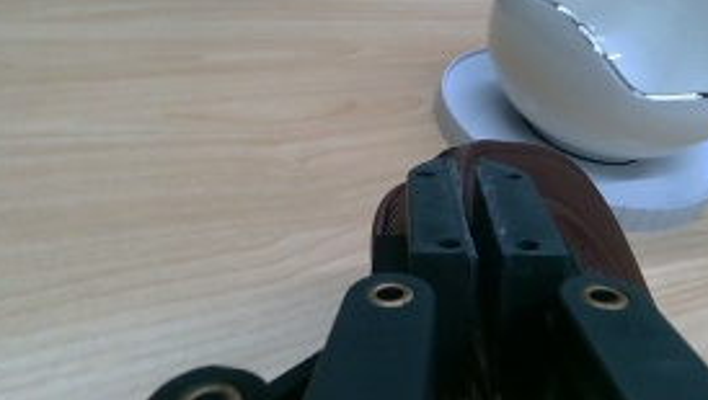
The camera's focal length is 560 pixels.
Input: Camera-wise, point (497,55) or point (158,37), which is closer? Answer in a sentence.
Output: Between point (497,55) and point (158,37), the one more in the foreground is point (497,55).
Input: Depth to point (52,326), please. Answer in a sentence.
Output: The camera sees point (52,326) at a depth of 19.4 centimetres.
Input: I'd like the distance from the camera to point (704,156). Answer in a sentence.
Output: The estimated depth of point (704,156) from the camera is 30.3 centimetres.
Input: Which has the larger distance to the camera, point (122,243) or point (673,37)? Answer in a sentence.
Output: Between point (673,37) and point (122,243), the one that lies farther from the camera is point (673,37).
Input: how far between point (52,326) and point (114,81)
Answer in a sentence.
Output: In the real scene, point (52,326) and point (114,81) are separated by 15.2 centimetres, point to point.
